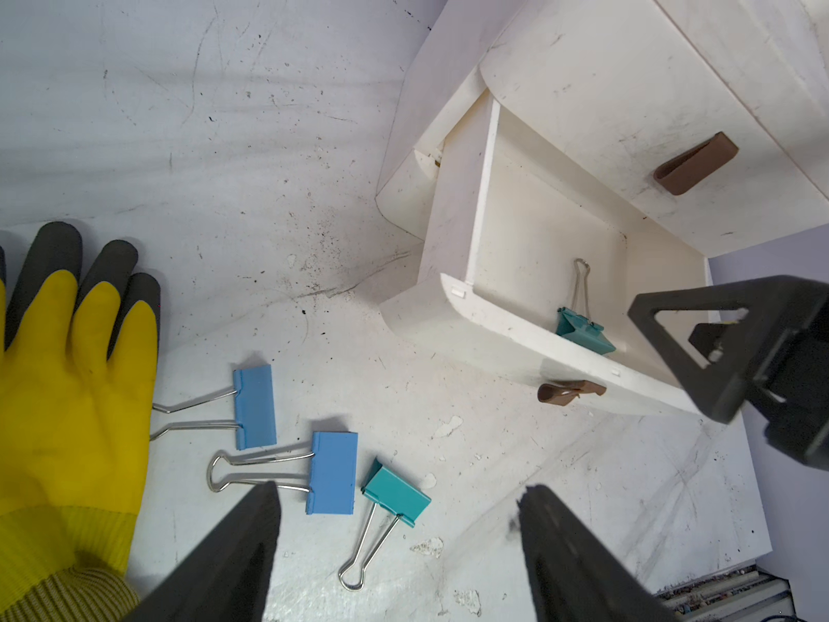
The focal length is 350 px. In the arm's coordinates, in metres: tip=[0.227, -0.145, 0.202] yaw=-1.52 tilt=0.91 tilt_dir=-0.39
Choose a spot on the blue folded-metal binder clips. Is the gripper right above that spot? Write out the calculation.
Blue folded-metal binder clips: at (256, 406)
Spot straight below the gripper: (283, 459)
Error right in the image: about -0.022 m
Error up in the image: about 0.032 m
Image right, in the arm's axes = (cos(yaw), sin(yaw)) = (cos(-1.52), sin(-1.52)) = (0.051, -0.999)
Image up, in the arm's axes = (-sin(yaw), cos(yaw)) = (0.999, 0.051)
Move = error right * image right + error up * image up = -0.022 * (0.051, -0.999) + 0.032 * (0.999, 0.051) = (0.031, 0.024) m
New position = tip + move = (0.227, -0.145) + (0.031, 0.024) = (0.258, -0.121) m
Distance to move = sqrt(0.031^2 + 0.024^2) = 0.039 m
Lined up (within 0.02 m)? 0.039 >= 0.02, so no
